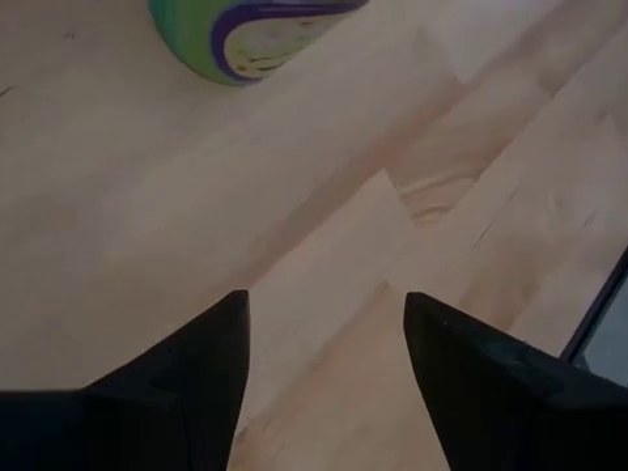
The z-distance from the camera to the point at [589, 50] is 12.9 in.
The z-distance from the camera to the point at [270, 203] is 7.2 in.
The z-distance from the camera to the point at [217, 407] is 2.9 in.
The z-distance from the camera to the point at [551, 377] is 2.5 in.
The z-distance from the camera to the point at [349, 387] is 8.2 in.
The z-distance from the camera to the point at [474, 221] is 10.1 in.
